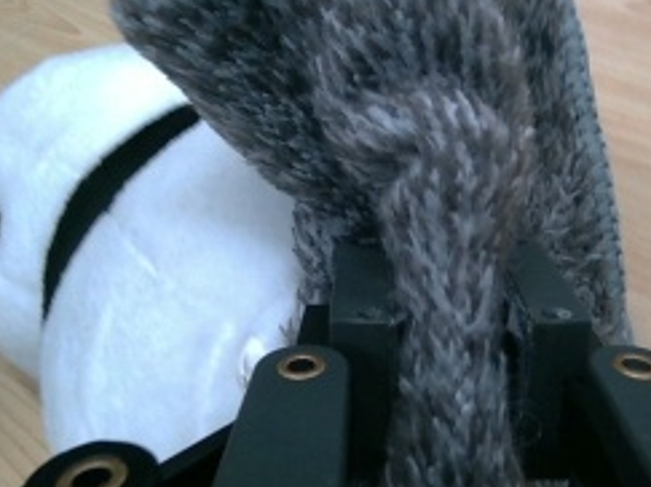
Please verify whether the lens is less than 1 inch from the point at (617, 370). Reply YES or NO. NO
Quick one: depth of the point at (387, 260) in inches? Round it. Roughly 3 inches from the viewpoint.
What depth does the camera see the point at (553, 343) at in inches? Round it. The camera is 3 inches from the point at (553, 343).
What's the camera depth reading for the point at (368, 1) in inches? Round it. The point at (368, 1) sits about 3 inches away.
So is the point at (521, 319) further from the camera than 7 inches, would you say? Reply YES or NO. NO
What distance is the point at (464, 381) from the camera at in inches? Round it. It's roughly 3 inches from the lens.
